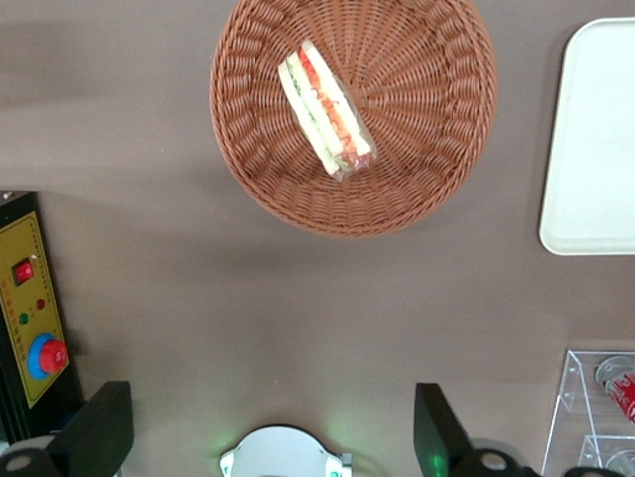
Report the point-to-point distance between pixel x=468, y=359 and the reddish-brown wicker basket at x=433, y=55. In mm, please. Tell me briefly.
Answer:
approx 403 millimetres
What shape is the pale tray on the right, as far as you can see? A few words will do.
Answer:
Rectangular with rounded corners
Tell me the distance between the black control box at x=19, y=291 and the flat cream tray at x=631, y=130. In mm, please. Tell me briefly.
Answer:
About 737 millimetres apart.
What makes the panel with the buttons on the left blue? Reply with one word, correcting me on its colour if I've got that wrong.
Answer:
Yellow
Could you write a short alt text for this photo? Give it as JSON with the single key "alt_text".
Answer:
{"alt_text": "Overhead view of a wrapped sandwich in a woven basket on a grey-brown surface, with a pale tray, a control box, a clear holder with a can and parts of a robot gripper around the edges."}
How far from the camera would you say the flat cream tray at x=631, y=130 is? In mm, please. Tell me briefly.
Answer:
Approximately 539 millimetres.
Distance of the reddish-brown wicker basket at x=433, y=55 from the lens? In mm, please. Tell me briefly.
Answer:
Somewhere near 508 millimetres.
